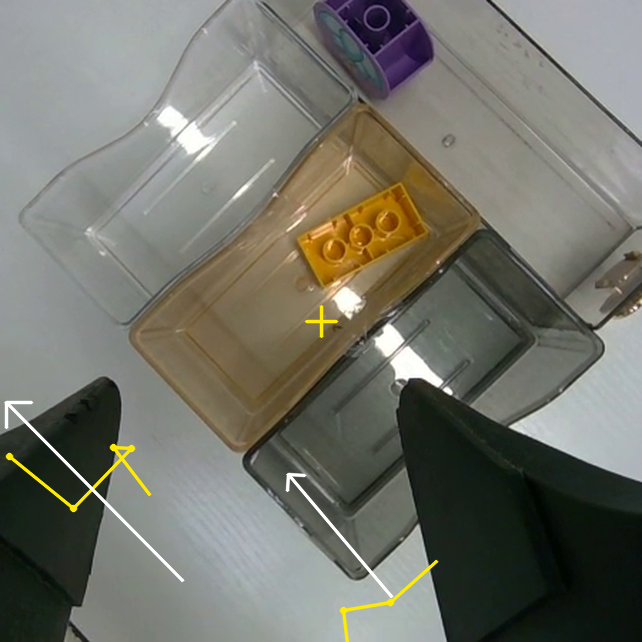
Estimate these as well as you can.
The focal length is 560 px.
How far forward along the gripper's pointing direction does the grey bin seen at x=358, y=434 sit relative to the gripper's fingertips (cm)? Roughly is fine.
Roughly 8 cm.
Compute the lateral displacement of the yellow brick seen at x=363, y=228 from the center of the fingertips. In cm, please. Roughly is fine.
6 cm to the right.
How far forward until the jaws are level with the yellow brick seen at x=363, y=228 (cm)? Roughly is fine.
Roughly 15 cm.
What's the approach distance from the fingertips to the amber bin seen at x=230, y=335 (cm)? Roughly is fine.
Roughly 12 cm.
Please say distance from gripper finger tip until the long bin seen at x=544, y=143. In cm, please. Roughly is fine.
Roughly 26 cm.
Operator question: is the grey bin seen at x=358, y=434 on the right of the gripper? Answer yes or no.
Yes.
